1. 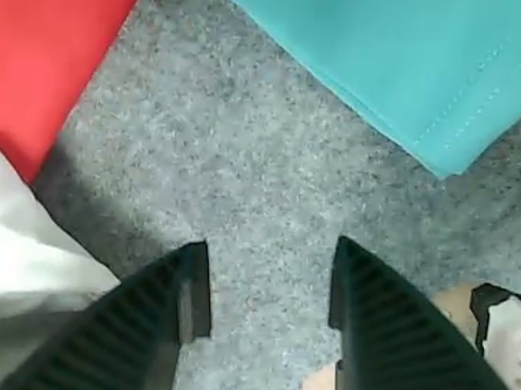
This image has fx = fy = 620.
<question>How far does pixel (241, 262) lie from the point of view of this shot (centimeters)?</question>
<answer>about 20.7 cm</answer>
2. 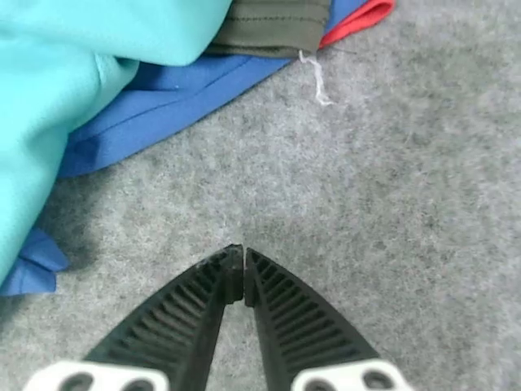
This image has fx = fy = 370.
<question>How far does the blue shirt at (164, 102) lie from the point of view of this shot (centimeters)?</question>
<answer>about 13.4 cm</answer>
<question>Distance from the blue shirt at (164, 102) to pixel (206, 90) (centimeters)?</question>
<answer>about 1.6 cm</answer>
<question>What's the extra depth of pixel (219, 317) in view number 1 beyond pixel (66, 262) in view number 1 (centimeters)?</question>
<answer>about 4.3 cm</answer>
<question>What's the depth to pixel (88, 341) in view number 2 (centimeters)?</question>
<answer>about 13.4 cm</answer>
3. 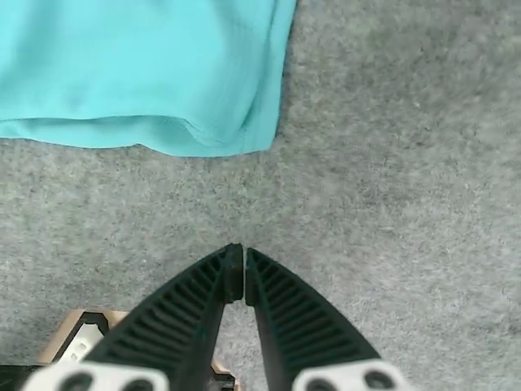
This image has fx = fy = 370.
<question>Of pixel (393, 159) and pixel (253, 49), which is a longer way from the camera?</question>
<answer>pixel (393, 159)</answer>
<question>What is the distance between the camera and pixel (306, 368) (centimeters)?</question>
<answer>about 7.9 cm</answer>
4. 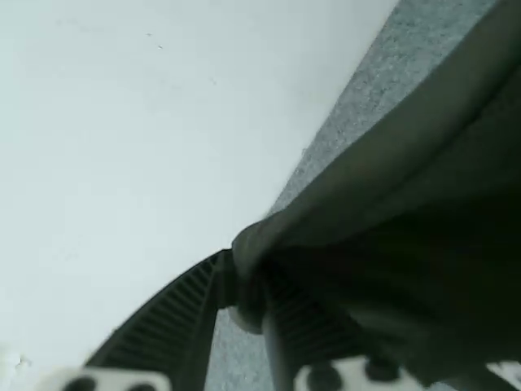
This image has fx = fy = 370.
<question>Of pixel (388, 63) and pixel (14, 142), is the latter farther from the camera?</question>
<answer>no</answer>
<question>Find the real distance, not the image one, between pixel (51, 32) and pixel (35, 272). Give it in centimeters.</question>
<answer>about 23.8 cm</answer>
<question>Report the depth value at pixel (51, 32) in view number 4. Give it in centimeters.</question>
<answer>about 27.0 cm</answer>
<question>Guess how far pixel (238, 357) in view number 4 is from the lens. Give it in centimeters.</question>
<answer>about 40.7 cm</answer>
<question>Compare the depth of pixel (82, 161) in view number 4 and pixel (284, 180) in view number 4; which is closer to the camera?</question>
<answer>pixel (82, 161) in view number 4</answer>
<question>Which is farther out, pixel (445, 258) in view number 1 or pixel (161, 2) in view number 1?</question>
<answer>pixel (445, 258) in view number 1</answer>
